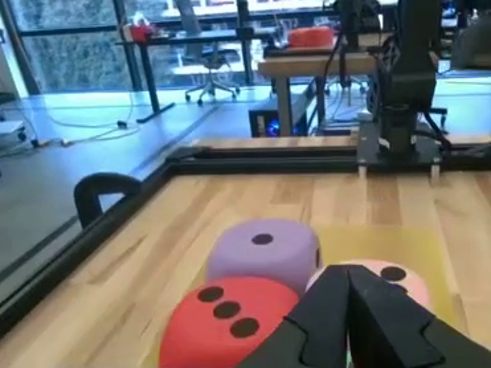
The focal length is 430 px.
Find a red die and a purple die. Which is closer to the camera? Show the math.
Red die: at (226, 315), depth ≈ 25.7 cm
Purple die: at (269, 248), depth ≈ 32.7 cm
Compare the depths: 25.7 < 32.7
Closer: red die
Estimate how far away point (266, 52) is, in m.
2.063
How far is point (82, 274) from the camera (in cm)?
45.9
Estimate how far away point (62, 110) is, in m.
4.796
